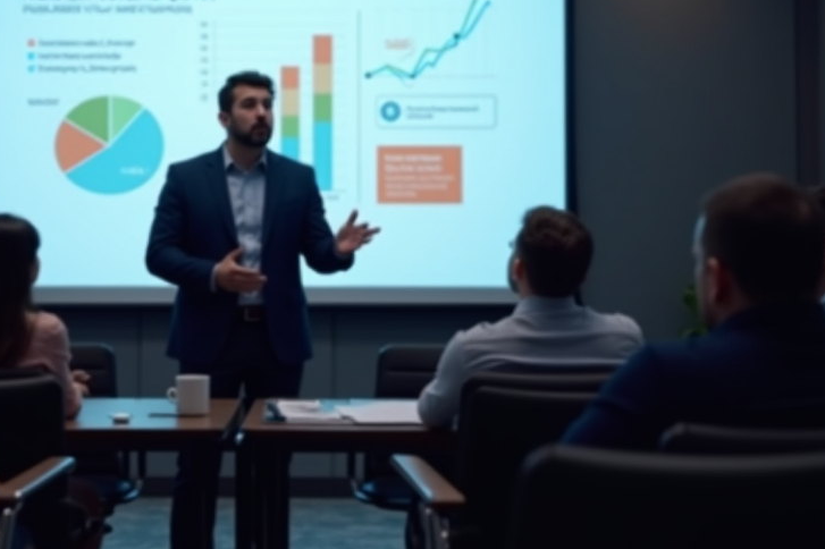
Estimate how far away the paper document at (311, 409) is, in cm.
404.7
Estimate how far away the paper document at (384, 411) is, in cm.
405.9
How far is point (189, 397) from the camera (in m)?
4.14
